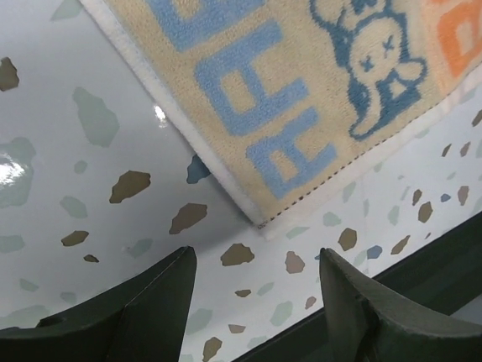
fingertips to the rabbit towel near [280, 86] ... 76 mm
